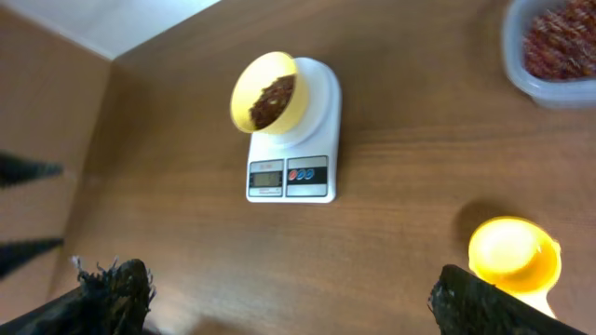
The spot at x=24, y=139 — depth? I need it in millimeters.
824 mm
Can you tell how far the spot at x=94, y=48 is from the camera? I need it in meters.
0.976 m
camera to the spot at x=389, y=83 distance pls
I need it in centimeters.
40.8 cm
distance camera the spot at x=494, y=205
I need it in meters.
0.303 m
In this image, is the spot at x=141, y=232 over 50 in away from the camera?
No
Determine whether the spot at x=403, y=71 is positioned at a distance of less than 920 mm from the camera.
Yes
